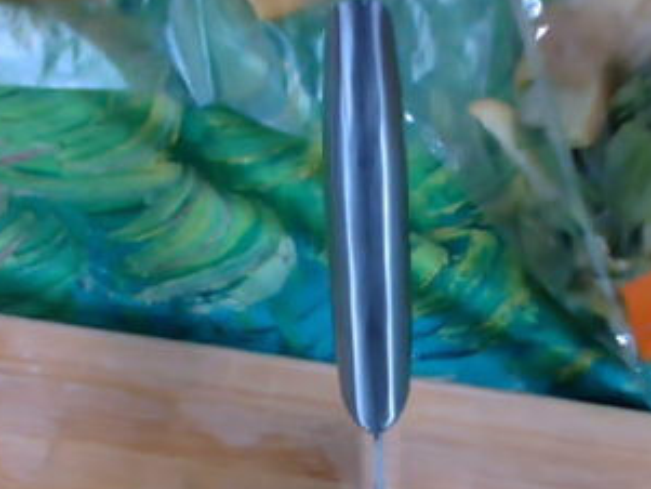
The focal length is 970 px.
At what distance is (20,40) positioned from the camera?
0.36 meters

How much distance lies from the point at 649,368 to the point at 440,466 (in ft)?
0.26

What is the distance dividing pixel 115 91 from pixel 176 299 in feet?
0.25

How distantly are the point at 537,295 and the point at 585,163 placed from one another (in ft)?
0.16

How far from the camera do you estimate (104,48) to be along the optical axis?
1.176ft

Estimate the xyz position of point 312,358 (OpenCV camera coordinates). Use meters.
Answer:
(-0.005, 0.040, 0.342)

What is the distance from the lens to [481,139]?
1.110 feet

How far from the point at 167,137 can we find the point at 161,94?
0.050 ft

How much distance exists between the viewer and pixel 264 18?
35.8cm

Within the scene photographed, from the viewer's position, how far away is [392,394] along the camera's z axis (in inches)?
6.59

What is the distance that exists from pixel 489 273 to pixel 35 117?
0.17m

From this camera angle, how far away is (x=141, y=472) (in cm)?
32.8

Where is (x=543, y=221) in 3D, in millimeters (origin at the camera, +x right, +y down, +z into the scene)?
(71, -8, 316)

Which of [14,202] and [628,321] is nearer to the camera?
[628,321]

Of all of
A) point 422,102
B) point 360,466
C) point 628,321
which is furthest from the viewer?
point 422,102

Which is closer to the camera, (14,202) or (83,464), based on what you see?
(83,464)

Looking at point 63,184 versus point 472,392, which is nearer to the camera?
point 472,392

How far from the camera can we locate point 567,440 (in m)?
0.32

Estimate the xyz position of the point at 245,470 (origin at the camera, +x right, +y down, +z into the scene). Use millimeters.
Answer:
(-27, 76, 325)

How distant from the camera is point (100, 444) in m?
0.33

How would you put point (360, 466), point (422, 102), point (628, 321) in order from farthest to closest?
point (422, 102), point (360, 466), point (628, 321)

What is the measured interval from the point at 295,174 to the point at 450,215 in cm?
5.7

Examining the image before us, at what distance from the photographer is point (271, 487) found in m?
0.32
